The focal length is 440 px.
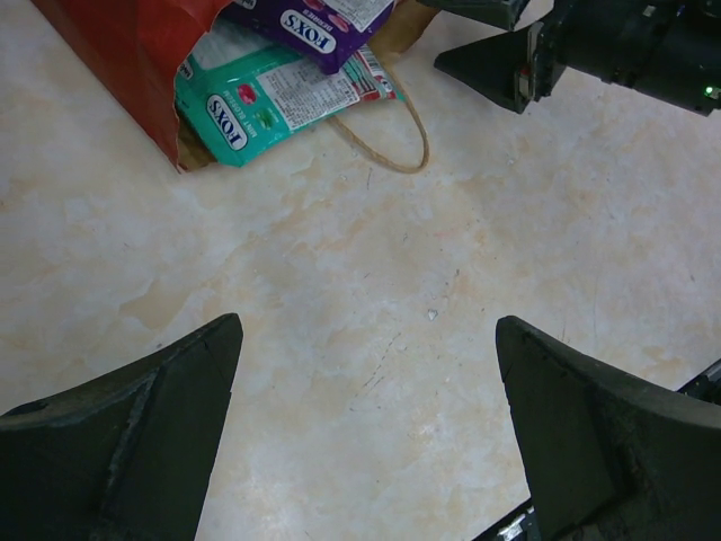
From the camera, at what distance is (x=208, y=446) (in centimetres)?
12.1

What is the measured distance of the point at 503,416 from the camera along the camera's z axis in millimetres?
353

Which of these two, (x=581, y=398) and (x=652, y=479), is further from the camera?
(x=581, y=398)

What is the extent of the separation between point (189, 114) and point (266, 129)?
0.053 m

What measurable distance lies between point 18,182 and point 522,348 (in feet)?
1.018

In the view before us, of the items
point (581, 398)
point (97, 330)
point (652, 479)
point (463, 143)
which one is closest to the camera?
point (652, 479)

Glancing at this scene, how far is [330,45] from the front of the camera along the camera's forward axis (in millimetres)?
307

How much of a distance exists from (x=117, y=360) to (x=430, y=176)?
0.271 m

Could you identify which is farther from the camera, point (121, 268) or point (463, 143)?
point (463, 143)

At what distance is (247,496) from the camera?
28.0 cm

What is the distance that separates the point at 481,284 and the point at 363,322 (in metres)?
0.112

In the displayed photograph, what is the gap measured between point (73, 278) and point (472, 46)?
349 mm

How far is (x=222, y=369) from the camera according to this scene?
5.18 inches

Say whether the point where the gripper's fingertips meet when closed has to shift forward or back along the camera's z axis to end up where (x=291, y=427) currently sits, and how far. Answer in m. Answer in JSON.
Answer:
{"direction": "forward", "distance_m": 0.148}

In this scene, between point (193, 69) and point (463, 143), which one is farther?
point (463, 143)

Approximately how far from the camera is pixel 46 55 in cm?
29.2

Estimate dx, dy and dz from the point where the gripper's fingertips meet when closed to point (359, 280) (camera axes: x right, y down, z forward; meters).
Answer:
(-0.006, -0.012, 0.187)

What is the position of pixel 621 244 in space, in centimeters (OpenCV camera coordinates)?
(25.6, -2.7, 43.8)

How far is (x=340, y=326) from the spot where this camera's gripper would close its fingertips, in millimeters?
176

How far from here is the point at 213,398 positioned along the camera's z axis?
0.406ft

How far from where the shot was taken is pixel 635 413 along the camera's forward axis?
0.071 meters

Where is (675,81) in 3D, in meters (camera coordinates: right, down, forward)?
(0.191, -0.117, 0.268)

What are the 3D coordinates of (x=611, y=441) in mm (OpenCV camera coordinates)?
(44, 31, 78)

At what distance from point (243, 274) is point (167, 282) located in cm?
5.0

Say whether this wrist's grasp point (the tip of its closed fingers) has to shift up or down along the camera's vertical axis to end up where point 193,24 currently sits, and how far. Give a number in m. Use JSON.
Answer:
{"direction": "up", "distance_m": 0.131}

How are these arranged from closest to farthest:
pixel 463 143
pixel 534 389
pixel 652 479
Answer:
pixel 652 479 → pixel 534 389 → pixel 463 143

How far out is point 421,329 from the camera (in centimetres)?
34.5
